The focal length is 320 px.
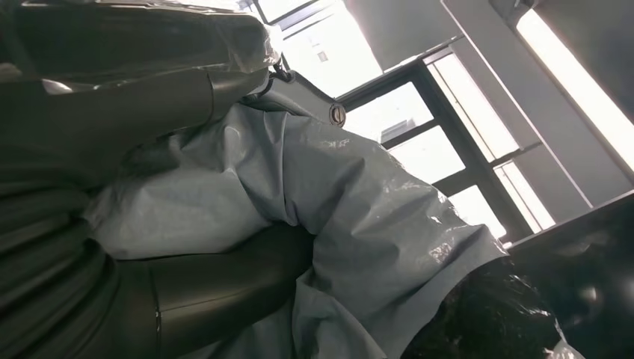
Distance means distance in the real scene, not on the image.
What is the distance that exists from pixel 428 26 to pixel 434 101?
78.3cm

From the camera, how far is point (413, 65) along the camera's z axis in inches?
119.09

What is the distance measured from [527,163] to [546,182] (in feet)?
0.638

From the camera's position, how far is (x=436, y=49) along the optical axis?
294.4cm

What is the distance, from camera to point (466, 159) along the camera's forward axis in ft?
9.052

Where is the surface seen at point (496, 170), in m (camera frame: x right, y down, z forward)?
(1.495, -0.052, 2.674)

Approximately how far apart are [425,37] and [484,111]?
917 mm

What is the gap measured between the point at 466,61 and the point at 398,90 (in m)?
0.635

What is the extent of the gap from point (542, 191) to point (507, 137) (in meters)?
0.498

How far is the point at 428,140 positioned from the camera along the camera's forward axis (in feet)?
9.558

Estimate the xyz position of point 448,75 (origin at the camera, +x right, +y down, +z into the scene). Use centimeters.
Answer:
(119.7, -93.4, 294.1)

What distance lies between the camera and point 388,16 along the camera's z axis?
10.759 ft

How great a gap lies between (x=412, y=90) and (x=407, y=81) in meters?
0.121

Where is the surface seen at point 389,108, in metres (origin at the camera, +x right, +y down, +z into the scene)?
(0.679, -0.648, 3.060)

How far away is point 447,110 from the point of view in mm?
2857

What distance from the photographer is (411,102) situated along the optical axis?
9.796 ft

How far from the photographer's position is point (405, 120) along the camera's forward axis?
2.982m

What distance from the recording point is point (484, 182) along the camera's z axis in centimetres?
269.0
